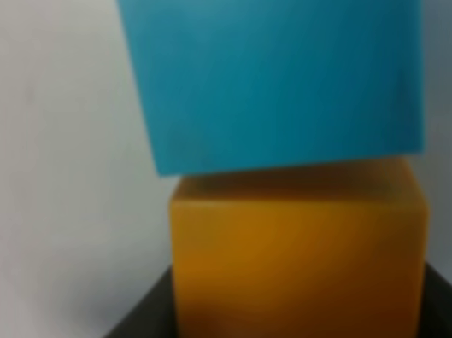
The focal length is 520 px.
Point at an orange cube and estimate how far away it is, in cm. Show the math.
Location: (296, 256)
Opposite edges: (173, 253), (425, 253)
Size in pixels = 425 − 173 = 252 px
Real size ≈ 3.9 cm
Distance from the camera = focal length × real size ÷ size in pixels = 520 × 3.9 ÷ 252 = 8.0 cm
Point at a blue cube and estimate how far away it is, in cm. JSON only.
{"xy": [271, 52], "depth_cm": 7.2}
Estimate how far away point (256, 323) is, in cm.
8.6
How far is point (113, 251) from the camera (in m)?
0.12
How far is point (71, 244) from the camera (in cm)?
12.3
